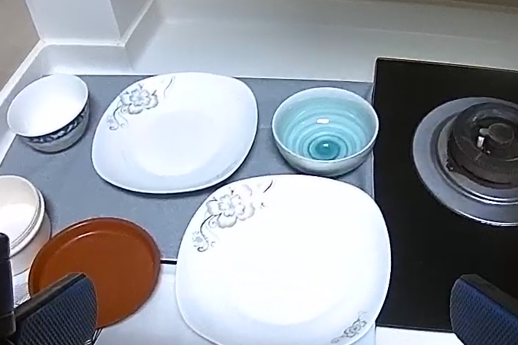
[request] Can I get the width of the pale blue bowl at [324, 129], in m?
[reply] Around 0.124 m
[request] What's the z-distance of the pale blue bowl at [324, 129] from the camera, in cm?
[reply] Around 66.9 cm
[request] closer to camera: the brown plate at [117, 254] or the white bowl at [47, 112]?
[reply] The brown plate
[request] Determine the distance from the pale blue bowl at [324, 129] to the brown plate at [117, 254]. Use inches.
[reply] Around 11.4 in
